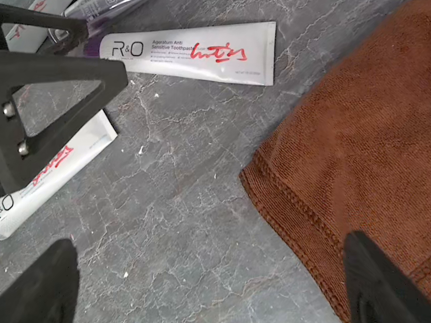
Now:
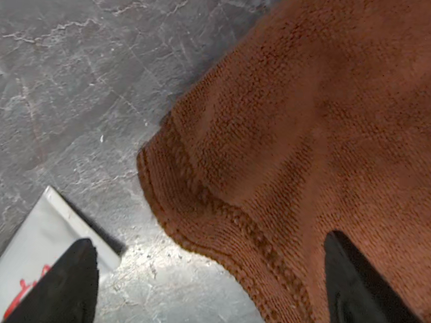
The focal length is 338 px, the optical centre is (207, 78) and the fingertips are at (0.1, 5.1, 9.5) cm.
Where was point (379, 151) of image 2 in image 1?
[373, 160]
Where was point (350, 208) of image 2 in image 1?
[363, 197]
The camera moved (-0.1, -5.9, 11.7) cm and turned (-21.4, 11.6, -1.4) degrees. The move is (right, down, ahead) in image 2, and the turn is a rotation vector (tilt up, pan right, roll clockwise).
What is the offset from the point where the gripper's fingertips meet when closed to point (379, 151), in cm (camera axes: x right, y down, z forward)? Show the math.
In image 1: (373, 160)
Lens distortion: small
Corrected for the turn = (373, 160) rotated by (21.4, -11.6, 1.4) degrees = (292, 33)
Disparity in y = 33 − 151 = -118 px
Pixels from centre = 33 − 78 = -45 px
Depth = (focal length × move down − pixels from centre × move ahead) / disparity = (338 × (-5.9) − (-45) × 11.7) / (-118) = (-1994.2 − (-526.5)) / (-118) = -1467.7 / (-118) = 12.4 cm
Right of the camera ≈ 6.3 cm
Down from the camera ≈ 2.5 cm
From the fingertips = (right, down, depth) − fingertips = (6.3, 2.5, 12.4) − (0.1, 5.1, 9.5) = (6.2, -2.6, 2.9) cm
If I closed now, would that point be between the fingertips? no
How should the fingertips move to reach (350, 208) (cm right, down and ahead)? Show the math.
In image 1: (363, 197)
Lens distortion: small
Corrected for the turn = (363, 197) rotated by (21.4, -11.6, 1.4) degrees = (278, 65)
Disparity in y = 65 − 208 = -143 px
Pixels from centre = 65 − 78 = -13 px
Depth = (focal length × move down − pixels from centre × move ahead) / disparity = (338 × (-5.9) − (-13) × 11.7) / (-143) = (-1994.2 − (-152.1)) / (-143) = -1842.1 / (-143) = 12.9 cm
Right of the camera ≈ 5.5 cm
Down from the camera ≈ 4.6 cm
From the fingertips = (right, down, depth) − fingertips = (5.5, 4.6, 12.9) − (0.1, 5.1, 9.5) = (5.4, -0.5, 3.4) cm
If I closed now, would that point be between the fingertips? no
